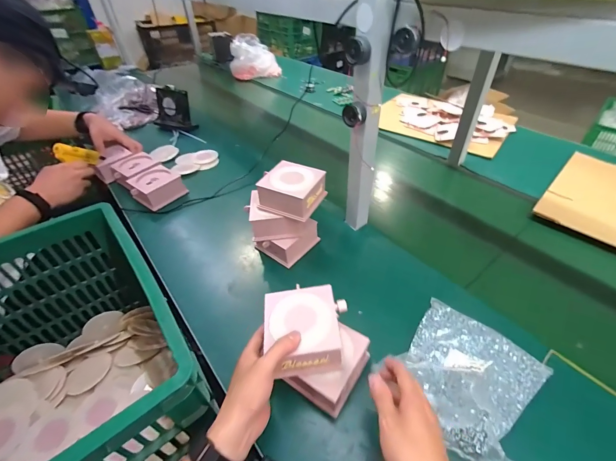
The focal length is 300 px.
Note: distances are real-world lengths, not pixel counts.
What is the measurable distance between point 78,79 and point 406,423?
103.6 cm

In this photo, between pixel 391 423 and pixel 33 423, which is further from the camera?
pixel 33 423

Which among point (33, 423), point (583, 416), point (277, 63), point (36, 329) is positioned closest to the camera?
point (583, 416)

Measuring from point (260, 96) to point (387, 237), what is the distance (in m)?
1.280

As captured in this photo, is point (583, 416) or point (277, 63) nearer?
point (583, 416)

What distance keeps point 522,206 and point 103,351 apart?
1057 mm

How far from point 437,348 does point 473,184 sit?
57.4 centimetres

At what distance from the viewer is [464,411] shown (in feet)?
1.339

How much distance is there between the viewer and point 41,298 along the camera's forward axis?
62.7 cm

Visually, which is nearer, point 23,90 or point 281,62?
point 23,90

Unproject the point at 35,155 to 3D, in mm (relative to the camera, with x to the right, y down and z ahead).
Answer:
(-931, -260, 1057)

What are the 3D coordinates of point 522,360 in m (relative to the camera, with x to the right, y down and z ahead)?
(0.317, 0.190, 0.432)

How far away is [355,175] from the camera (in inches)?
24.29

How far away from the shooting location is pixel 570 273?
597 mm

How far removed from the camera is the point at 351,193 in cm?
65.3

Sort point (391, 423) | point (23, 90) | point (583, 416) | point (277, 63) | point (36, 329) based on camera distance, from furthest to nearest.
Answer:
1. point (277, 63)
2. point (23, 90)
3. point (36, 329)
4. point (583, 416)
5. point (391, 423)

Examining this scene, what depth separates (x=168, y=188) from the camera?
0.801 metres

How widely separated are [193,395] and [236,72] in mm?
1656

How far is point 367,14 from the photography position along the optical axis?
1.433ft

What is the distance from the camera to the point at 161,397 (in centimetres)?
32.5

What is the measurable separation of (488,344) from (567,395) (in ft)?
0.399

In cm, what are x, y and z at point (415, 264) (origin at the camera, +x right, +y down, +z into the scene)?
(24.0, 7.4, 65.6)

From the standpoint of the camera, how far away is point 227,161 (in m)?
0.987
